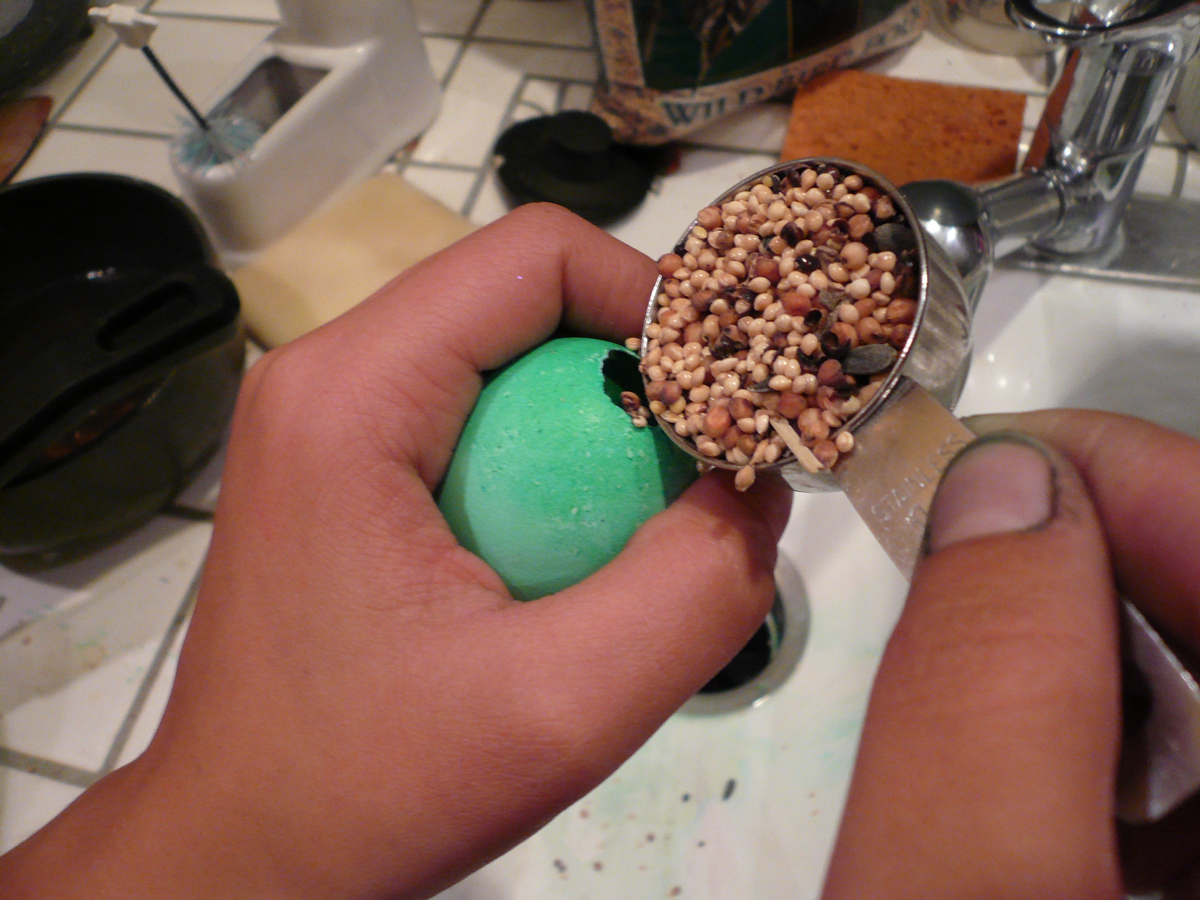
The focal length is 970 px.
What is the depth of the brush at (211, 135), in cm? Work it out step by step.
Opposite edges: (93, 7), (237, 158)
Actual span across the view ≈ 9.6 cm
Apparent span = √((237 − 93)² + (158 − 7)²) = 209 px
Depth = focal length × actual span ÷ apparent span = 970 × 9.6 ÷ 209 = 44.6 cm
